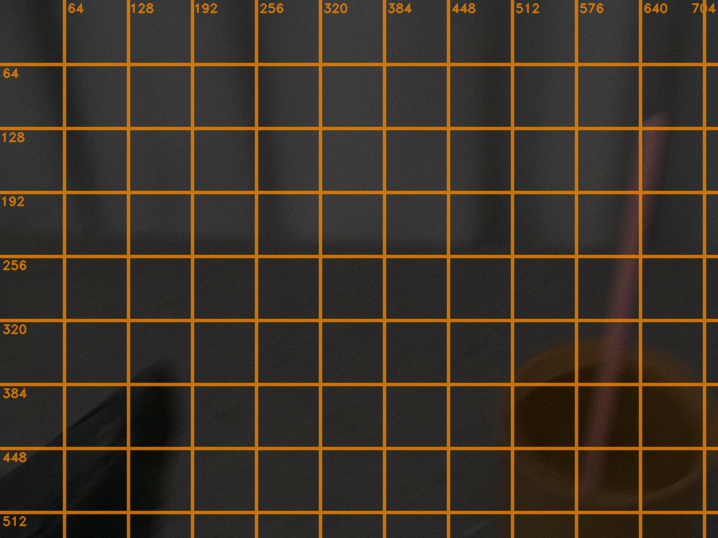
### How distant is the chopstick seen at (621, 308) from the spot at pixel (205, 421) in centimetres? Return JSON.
{"value_cm": 27.3}

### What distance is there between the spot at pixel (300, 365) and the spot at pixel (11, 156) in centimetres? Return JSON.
{"value_cm": 28.4}

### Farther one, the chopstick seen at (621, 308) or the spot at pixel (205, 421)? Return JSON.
{"value": "spot at pixel (205, 421)"}

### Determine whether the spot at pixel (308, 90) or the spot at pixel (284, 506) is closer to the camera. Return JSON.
{"value": "spot at pixel (284, 506)"}

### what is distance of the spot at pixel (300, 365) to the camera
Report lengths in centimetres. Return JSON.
{"value_cm": 52.4}

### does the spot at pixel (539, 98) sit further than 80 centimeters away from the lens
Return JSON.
{"value": false}

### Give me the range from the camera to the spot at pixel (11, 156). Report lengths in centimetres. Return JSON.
{"value_cm": 62.0}

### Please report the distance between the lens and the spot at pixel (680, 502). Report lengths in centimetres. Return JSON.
{"value_cm": 27.4}

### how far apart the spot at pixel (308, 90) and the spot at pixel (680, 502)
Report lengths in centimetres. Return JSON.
{"value_cm": 40.1}

